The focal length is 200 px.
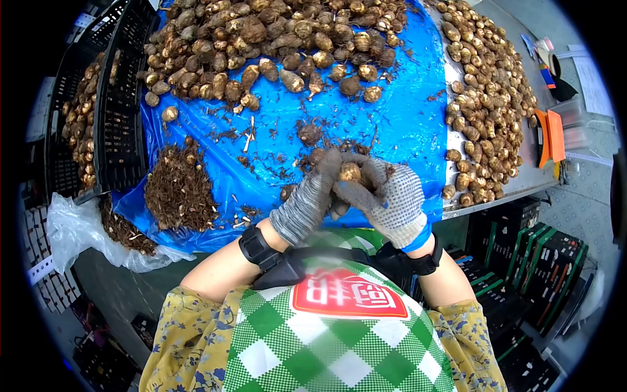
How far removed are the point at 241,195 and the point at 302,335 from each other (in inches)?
13.97

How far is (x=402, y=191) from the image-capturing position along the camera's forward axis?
0.697 ft

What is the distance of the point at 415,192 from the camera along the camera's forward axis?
228 mm

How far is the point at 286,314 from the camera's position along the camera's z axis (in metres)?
0.170

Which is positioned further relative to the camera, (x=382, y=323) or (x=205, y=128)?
(x=205, y=128)

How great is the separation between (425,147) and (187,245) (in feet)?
2.147

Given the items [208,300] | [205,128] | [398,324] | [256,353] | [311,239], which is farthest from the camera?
[205,128]

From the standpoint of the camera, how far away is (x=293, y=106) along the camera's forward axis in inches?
16.22

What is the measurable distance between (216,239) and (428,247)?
17.51 inches

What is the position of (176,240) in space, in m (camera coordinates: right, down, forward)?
(-0.382, 0.110, 0.418)

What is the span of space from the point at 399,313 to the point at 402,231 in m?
0.098

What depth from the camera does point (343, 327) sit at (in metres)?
0.166

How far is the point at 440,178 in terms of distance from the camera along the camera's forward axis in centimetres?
45.9

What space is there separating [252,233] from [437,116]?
1.702 feet

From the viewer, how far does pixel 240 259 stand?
0.236m

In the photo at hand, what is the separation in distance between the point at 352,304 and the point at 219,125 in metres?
0.448

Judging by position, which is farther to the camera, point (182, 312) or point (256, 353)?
point (182, 312)

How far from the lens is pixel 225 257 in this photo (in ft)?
0.768

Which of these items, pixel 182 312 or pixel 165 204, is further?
pixel 165 204

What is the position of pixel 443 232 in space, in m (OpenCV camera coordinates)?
(1.037, 0.287, 1.445)

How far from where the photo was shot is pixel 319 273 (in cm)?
23.6

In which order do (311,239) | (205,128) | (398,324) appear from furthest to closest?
(205,128) > (311,239) > (398,324)

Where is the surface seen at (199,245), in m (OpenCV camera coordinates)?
(-0.288, 0.109, 0.403)
